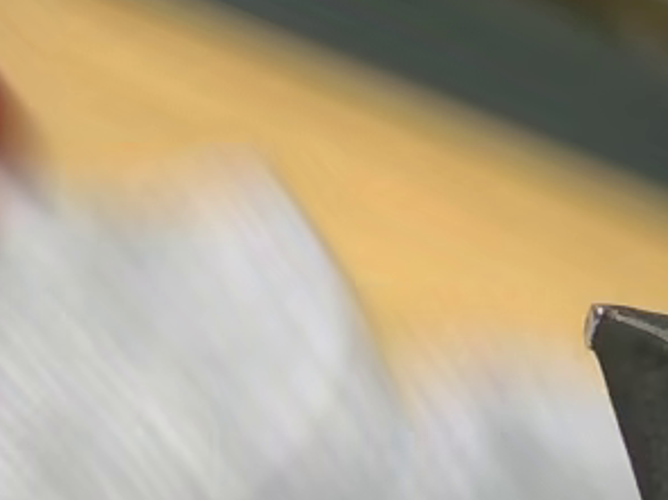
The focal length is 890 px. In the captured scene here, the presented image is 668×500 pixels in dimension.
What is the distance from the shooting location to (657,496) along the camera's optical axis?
0.320 ft

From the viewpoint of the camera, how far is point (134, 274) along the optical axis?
19.3 cm

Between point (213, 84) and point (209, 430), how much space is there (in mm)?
89

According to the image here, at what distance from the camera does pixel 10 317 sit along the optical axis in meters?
0.18

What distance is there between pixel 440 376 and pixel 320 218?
4.5 cm

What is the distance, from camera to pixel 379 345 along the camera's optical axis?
191 mm

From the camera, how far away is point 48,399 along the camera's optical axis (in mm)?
177

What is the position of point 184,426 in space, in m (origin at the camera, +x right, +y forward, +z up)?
(-0.031, 0.178, -0.036)

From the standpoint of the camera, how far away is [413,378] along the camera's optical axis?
0.19 metres

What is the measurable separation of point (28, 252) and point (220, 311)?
4.6 cm

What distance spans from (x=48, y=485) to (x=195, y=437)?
0.03 metres

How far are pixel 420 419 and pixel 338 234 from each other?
1.81 inches

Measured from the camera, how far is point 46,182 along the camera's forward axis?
0.660 feet

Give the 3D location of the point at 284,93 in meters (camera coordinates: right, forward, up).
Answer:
(-0.013, 0.220, 0.039)

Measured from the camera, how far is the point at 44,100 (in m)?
0.21

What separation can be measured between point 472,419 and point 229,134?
87mm

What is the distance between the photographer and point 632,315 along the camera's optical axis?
10.4 centimetres

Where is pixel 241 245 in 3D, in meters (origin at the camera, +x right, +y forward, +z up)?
(-0.021, 0.199, 0.001)
